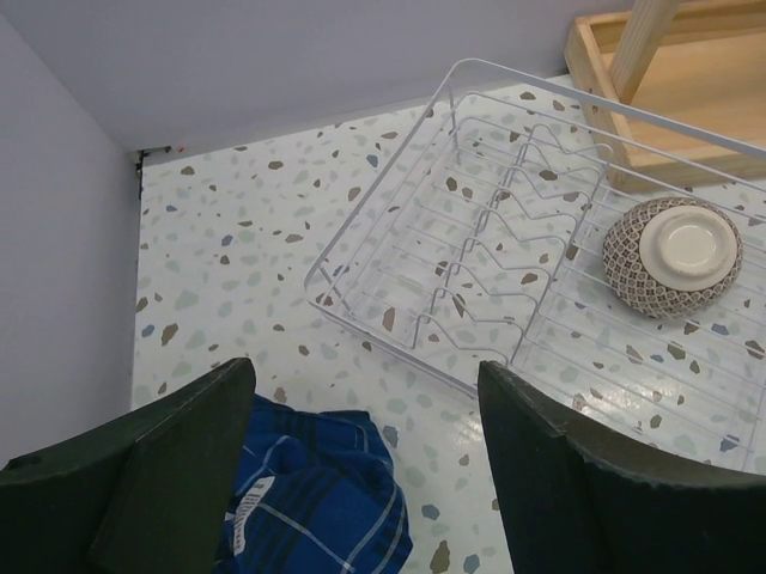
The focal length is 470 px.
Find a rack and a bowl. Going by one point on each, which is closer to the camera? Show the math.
Rack: pixel (463, 262), depth ≈ 50.5 cm
Bowl: pixel (674, 250), depth ≈ 38.9 cm
Compare the depths: 38.9 < 50.5
Closer: bowl
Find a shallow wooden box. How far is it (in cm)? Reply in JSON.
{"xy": [703, 80], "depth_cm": 57.3}
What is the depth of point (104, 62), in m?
0.512
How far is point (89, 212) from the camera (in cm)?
51.3
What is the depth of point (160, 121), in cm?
59.6
